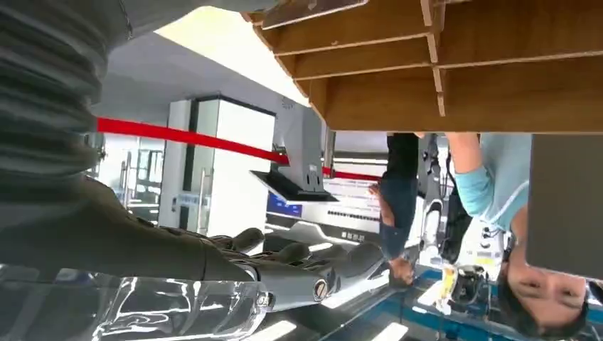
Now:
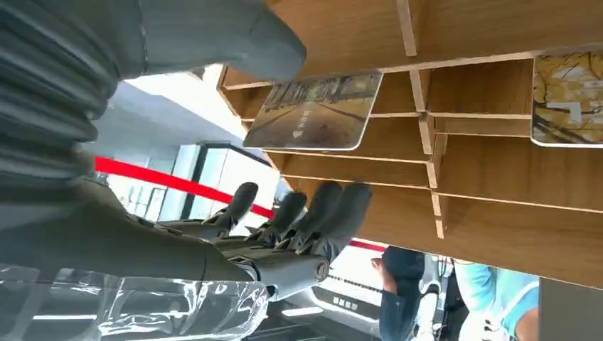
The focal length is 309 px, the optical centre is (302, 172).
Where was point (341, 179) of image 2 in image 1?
[348, 72]
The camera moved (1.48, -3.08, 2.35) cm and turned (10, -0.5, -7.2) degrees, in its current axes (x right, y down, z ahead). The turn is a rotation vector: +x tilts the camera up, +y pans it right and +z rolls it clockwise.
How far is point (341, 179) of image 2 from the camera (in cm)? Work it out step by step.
In image 1: (348, 72)
Lens distortion: small
Corrected for the turn = (348, 72) rotated by (-10, 0.5, 7.2) degrees = (357, 135)
Shift in y = 135 - 179 = -44 px
Pixels from centre = 135 - 172 = -37 px
Depth = (focal length · move down - pixels from centre · move ahead) / shift = (309 · (-3.08) - (-37) · 2.35) / (-44) = (-951.72 - (-86.95)) / (-44) = -864.77 / (-44) = 19.7 cm
